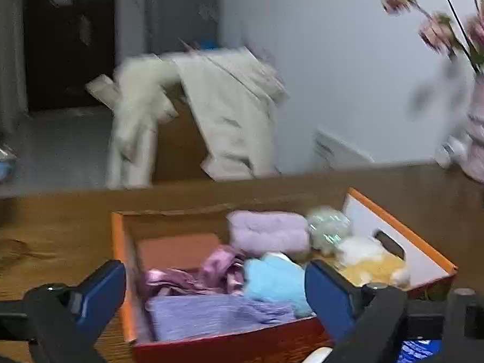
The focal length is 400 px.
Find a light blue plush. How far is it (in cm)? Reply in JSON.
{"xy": [274, 283], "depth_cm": 38.5}
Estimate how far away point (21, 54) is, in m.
4.17
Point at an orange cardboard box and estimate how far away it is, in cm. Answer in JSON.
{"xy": [218, 353], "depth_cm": 29.6}
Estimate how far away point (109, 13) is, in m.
4.31
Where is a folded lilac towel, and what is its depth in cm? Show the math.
Location: (266, 232)
Edge pixels: (230, 233), (308, 233)
Size in the image = 308 - 230 = 78 px
Actual size ≈ 9.7 cm
Depth = focal length * actual size / size in the image = 400 * 9.7 / 78 = 49.7 cm
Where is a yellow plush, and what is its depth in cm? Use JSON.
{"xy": [373, 268], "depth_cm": 39.5}
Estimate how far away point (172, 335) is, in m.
0.33
